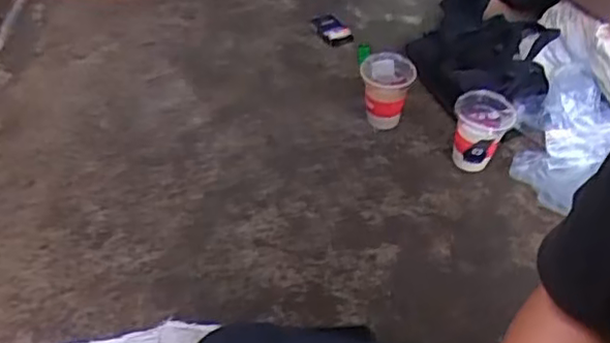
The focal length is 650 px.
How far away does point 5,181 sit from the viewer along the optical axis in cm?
104.9

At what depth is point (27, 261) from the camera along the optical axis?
94.1 centimetres

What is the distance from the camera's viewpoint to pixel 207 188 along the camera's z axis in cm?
106.1

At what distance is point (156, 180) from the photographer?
1067mm

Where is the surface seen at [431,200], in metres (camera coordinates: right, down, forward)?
(0.206, 0.048, 1.062)

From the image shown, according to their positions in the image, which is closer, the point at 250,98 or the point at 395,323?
the point at 395,323

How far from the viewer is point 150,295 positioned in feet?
2.96

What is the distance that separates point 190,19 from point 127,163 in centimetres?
52.1

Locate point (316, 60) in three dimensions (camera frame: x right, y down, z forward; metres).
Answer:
(0.026, -0.242, 1.424)

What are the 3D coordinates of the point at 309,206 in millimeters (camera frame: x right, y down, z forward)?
(7, 55, 1046)

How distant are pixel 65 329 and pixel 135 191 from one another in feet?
0.84

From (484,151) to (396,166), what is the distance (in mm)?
152

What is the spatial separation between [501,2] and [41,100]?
0.98 metres

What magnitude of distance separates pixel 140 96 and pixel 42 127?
186mm

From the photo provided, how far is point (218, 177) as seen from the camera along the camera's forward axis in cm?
108.7

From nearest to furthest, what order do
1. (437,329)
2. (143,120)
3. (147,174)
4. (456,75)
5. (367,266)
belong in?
(437,329) < (367,266) < (147,174) < (143,120) < (456,75)

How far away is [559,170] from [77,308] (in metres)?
0.79

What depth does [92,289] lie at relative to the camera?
0.92 meters

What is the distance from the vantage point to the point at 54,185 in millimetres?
1050

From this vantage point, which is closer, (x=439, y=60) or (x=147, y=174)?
(x=147, y=174)

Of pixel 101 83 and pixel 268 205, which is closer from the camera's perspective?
pixel 268 205

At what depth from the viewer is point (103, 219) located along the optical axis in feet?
3.30

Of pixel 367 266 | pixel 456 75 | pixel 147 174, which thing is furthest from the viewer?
pixel 456 75
